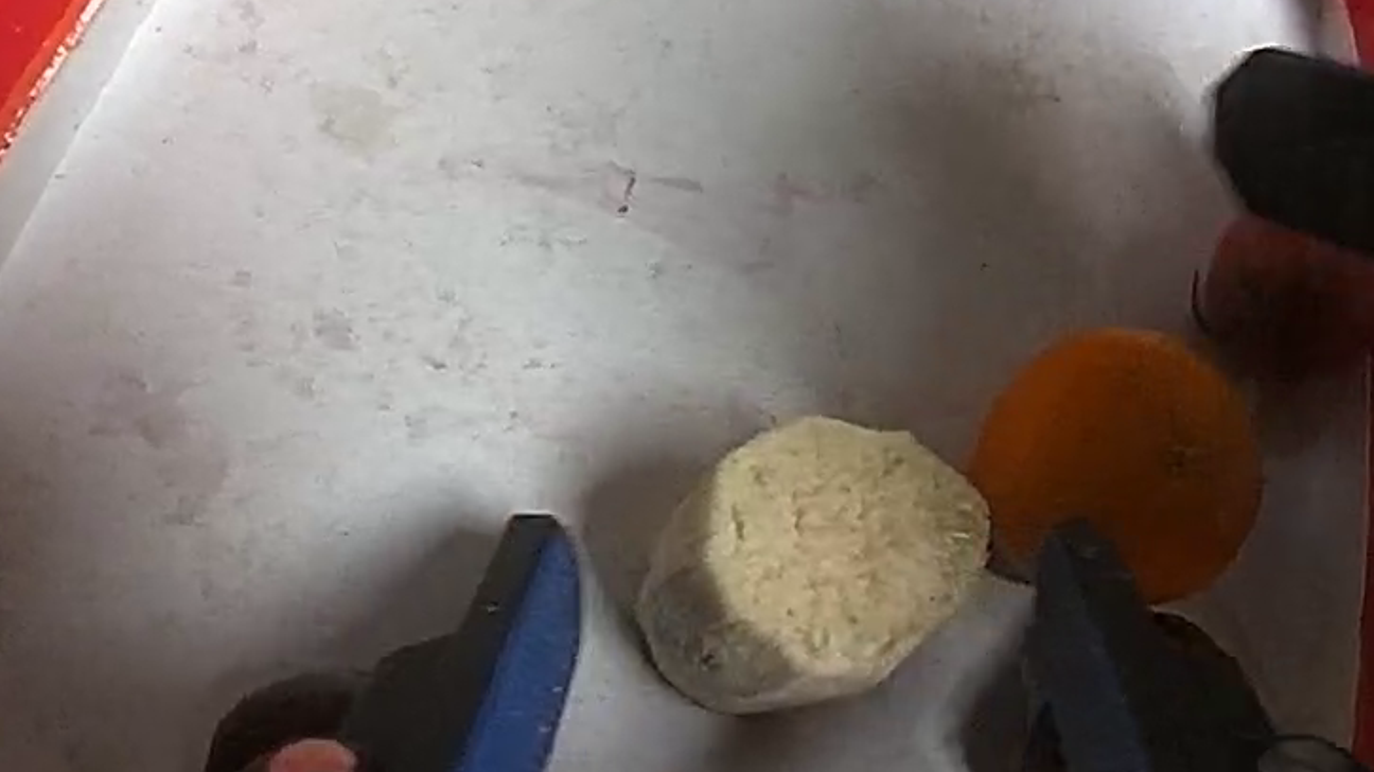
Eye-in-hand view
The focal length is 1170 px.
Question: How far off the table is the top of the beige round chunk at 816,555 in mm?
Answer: 42 millimetres

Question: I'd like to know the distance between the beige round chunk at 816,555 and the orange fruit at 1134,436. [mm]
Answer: 45 millimetres

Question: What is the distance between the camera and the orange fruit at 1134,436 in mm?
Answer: 132 millimetres

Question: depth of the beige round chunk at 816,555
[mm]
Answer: 109 millimetres

